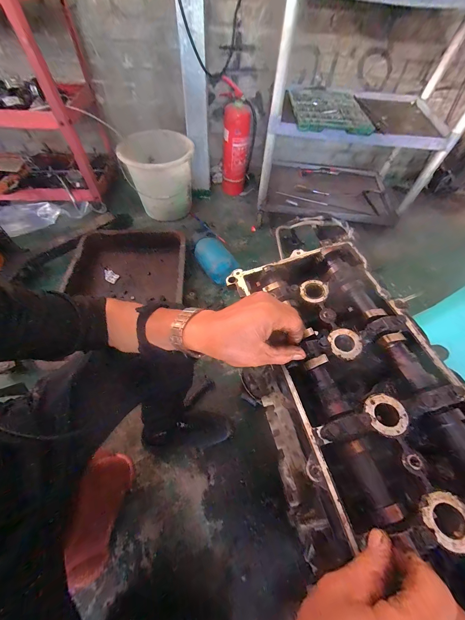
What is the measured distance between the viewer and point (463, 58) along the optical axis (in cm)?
101.1

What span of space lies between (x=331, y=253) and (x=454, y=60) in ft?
4.676

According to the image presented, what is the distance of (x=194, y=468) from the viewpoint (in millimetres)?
647

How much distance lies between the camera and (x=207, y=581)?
522mm

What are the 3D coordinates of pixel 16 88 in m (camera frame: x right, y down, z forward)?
(-0.815, -0.835, 0.894)

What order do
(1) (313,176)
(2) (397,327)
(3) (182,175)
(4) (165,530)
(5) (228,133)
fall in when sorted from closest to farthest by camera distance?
(2) (397,327)
(4) (165,530)
(3) (182,175)
(5) (228,133)
(1) (313,176)

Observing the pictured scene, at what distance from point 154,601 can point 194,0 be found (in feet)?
5.352

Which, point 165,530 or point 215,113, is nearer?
point 165,530

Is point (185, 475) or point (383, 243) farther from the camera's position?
point (383, 243)

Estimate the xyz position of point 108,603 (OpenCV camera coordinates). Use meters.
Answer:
(-0.267, 0.629, 0.509)

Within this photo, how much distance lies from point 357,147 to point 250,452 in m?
1.591

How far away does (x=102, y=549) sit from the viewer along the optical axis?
1.828 feet

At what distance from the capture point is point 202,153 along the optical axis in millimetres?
1091

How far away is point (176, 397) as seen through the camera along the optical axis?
730mm

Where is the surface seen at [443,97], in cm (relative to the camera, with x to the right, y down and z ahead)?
(100.7, -101.1, 113.0)

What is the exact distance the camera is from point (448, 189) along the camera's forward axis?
4.191ft

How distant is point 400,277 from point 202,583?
1.353m

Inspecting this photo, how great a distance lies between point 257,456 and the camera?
0.647 meters

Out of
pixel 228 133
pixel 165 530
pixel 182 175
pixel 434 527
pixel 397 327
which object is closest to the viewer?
pixel 434 527

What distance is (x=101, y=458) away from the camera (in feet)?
2.126

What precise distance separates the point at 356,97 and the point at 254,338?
52.68 inches

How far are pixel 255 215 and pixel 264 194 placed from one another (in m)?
0.120

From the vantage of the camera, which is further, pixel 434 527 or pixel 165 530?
pixel 165 530
